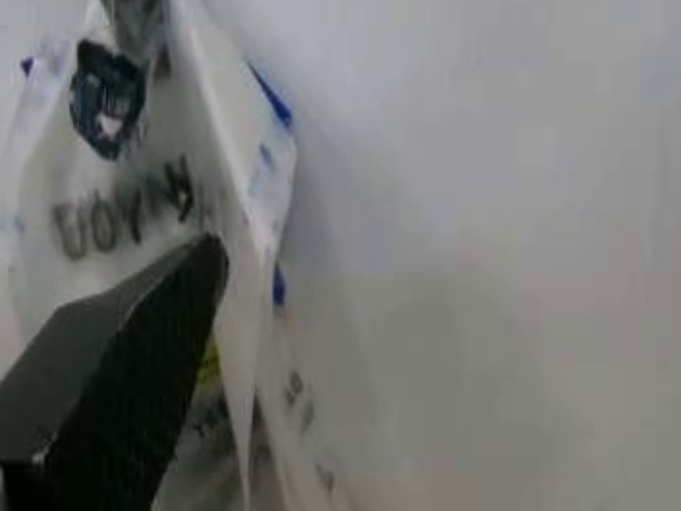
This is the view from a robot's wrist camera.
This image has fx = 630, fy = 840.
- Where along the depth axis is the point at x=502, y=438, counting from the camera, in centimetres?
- 56.9 centimetres
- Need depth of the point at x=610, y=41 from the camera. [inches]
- 18.8 inches
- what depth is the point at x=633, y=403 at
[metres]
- 0.549 metres
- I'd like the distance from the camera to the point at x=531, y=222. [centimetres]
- 51.9 centimetres
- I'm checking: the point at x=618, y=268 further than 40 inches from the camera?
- no
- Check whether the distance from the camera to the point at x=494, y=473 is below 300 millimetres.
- no
